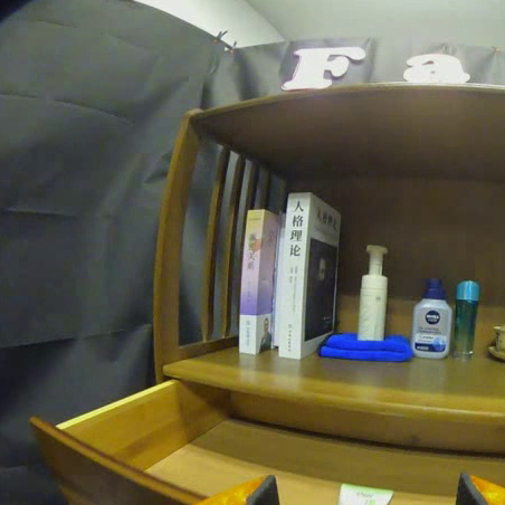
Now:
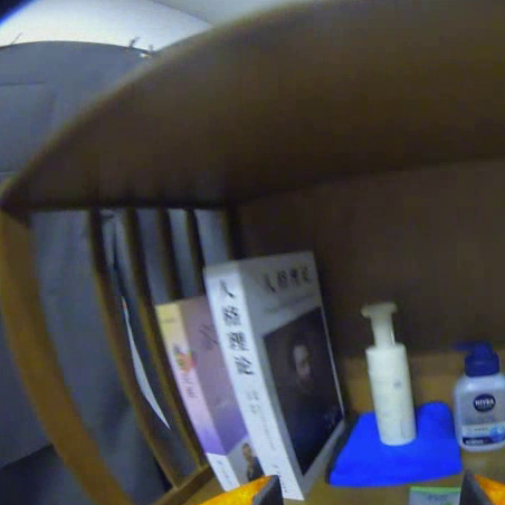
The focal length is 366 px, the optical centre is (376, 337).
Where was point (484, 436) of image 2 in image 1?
[429, 343]
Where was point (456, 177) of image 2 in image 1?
[441, 188]
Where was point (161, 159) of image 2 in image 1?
[291, 135]
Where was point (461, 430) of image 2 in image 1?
[415, 337]
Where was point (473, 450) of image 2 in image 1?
[421, 355]
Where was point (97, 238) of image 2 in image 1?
[225, 164]
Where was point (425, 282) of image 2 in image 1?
[407, 246]
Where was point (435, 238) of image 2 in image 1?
[419, 221]
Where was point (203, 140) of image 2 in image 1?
[320, 133]
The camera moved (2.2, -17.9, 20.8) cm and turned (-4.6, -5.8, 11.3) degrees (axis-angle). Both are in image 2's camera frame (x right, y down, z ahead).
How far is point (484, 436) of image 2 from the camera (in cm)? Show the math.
Match in image 1: (429, 343)
Lens distortion: too large to triangulate
Depth ≈ 34.7 cm
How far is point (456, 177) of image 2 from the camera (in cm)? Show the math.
Match in image 1: (441, 188)
Lens distortion: too large to triangulate
Depth ≈ 36.1 cm
